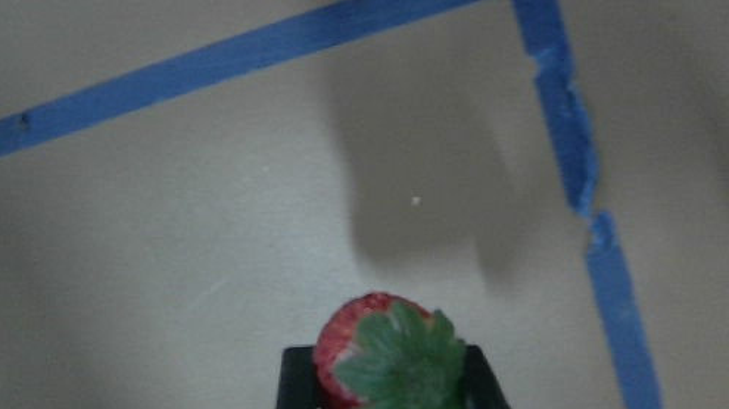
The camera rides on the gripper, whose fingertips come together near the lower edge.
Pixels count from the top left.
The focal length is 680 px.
the strawberry near (389, 355) from gripper fingertips: 3.2 centimeters.
